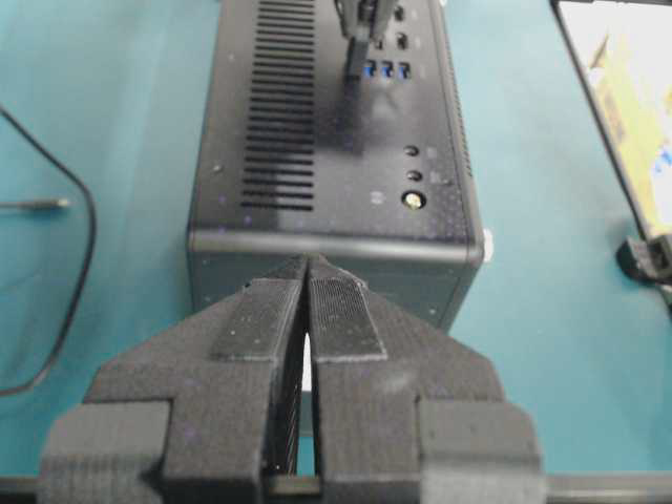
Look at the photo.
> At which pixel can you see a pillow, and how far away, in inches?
pillow not found
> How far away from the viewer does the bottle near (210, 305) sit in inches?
can't see any bottle
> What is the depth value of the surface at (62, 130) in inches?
21.5
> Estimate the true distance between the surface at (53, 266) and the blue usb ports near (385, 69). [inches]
11.0
